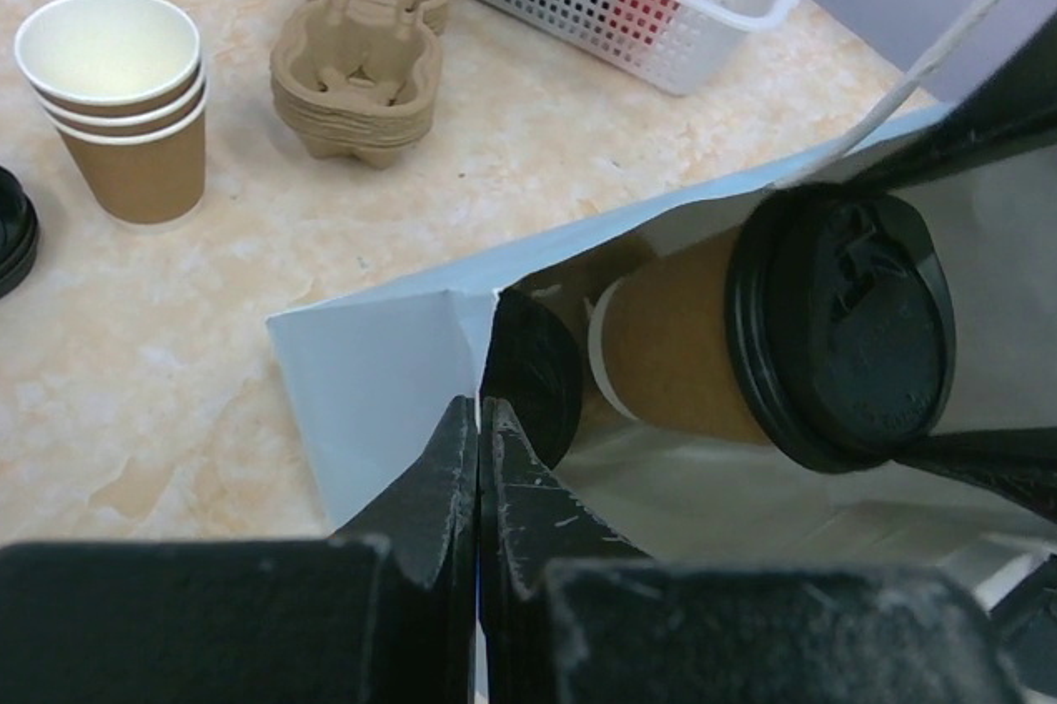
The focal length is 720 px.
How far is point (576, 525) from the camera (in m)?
0.083
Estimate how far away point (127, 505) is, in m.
0.362
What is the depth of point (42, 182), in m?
0.455
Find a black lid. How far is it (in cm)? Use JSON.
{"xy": [839, 292], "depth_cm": 20.1}
